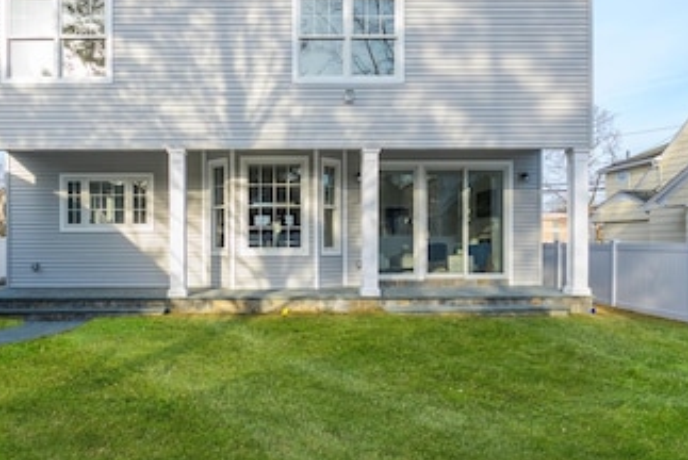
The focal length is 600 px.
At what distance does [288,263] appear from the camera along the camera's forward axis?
1150cm

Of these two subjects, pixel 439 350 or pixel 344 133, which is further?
pixel 344 133

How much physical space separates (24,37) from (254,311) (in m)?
6.21

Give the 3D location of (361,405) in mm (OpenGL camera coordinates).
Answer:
(127, -1596, -5528)

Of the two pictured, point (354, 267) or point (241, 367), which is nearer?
point (241, 367)

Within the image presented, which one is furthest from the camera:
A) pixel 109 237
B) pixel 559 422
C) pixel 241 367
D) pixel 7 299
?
pixel 109 237

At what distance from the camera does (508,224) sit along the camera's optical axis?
12.5 metres

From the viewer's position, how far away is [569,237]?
36.8 feet

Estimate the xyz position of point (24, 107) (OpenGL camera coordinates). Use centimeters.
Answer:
(-555, 213, -988)

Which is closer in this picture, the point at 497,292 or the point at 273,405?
the point at 273,405

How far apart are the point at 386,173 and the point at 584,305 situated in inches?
169

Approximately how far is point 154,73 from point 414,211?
5.64 meters

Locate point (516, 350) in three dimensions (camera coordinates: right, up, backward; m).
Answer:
(2.08, -1.48, -7.74)

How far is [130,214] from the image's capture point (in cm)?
1163

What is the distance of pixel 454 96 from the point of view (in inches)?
428

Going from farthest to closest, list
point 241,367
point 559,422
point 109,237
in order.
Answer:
point 109,237, point 241,367, point 559,422

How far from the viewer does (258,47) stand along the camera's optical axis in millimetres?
10435

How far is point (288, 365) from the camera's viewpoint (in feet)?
22.2

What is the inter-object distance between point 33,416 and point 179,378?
1555 mm

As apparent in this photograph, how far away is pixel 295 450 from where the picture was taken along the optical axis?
440cm

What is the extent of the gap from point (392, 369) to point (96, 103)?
273 inches

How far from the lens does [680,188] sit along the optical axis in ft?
65.3

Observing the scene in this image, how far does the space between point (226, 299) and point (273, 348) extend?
2.71 metres
